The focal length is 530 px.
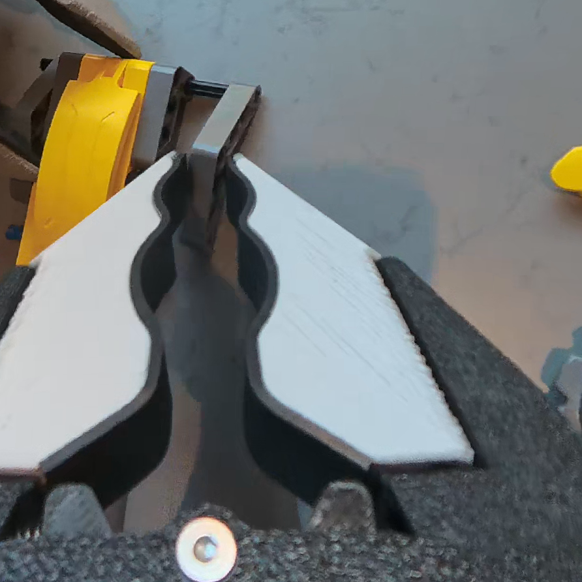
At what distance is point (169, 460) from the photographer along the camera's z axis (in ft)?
0.500

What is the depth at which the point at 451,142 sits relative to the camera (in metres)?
0.140

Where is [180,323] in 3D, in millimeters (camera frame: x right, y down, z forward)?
(-33, 9, 153)

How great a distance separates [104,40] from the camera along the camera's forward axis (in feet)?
0.447

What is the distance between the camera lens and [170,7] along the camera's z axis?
0.155m

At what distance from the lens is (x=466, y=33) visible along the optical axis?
0.458 ft

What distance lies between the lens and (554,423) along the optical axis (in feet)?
0.255

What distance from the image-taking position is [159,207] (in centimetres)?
10.7

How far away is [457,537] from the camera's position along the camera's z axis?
2.53 inches

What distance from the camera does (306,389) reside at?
76 mm
